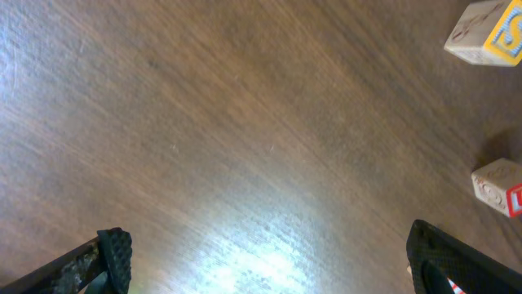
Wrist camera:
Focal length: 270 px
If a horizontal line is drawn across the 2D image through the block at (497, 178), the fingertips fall below it.
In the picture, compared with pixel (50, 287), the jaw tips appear higher.
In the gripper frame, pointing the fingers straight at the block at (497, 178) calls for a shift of 0.191 m right and 0.043 m down.
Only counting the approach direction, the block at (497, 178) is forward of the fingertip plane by 0.108 m.
